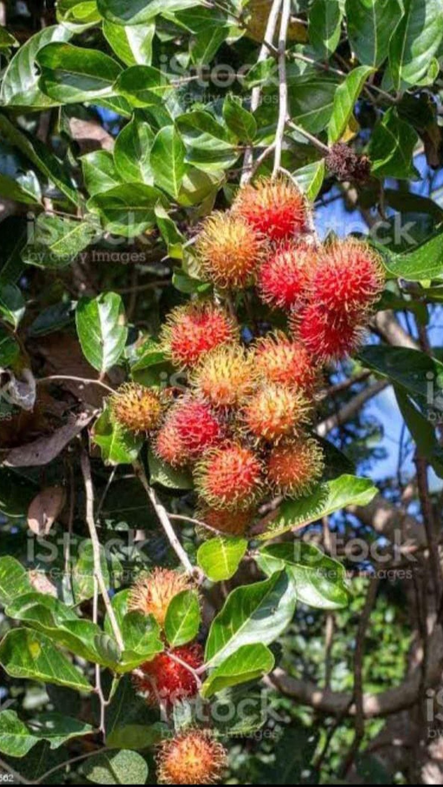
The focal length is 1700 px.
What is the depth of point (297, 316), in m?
1.117
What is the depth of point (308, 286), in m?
1.094
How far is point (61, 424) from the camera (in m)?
1.318
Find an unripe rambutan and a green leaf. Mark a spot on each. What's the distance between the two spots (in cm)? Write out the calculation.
Unripe rambutan: at (196, 332), depth ≈ 113.2 cm
Green leaf: at (321, 503), depth ≈ 114.9 cm
Gap across the image ≈ 14.3 cm
Depth gap = 114.9 - 113.2 = 1.7 cm
Total distance = √(gap across the image² + depth gap²) = √(14.3² + 1.7²) = 14.4 cm
